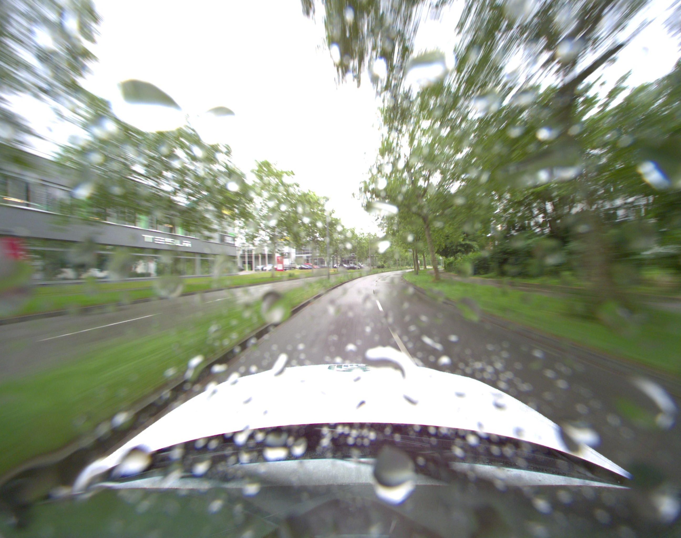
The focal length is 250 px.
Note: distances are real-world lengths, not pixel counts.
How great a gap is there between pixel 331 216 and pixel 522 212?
28.3 metres

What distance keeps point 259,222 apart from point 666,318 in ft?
94.5

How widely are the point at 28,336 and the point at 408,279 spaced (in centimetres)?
2478

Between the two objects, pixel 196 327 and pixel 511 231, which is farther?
pixel 511 231

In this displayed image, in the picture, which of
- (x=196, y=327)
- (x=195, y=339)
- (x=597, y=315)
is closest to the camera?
(x=195, y=339)

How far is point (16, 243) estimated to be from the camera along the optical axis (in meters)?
14.5

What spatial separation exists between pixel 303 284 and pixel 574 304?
1393 cm

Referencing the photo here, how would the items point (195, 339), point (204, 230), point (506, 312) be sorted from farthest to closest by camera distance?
point (204, 230)
point (506, 312)
point (195, 339)

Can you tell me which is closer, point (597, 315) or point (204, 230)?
point (597, 315)

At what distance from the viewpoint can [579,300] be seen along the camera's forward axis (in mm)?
6095

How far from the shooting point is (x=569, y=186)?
630cm

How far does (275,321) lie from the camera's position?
692 cm

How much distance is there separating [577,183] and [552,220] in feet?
76.0

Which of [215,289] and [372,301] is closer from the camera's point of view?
[372,301]

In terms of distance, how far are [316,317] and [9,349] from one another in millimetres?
6491

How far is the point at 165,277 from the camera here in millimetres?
26959

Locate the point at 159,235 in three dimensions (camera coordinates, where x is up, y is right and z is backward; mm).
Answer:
(3214, -19049, -26137)

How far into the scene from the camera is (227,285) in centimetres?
1965

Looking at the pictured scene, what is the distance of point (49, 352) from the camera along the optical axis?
16.1ft

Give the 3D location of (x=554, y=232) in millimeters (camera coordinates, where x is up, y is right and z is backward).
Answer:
(3534, 21552, -26235)

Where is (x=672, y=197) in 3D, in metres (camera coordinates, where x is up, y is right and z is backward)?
(4.58, 21.84, -17.03)

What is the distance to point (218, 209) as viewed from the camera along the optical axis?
15.7 meters

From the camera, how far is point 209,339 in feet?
13.9
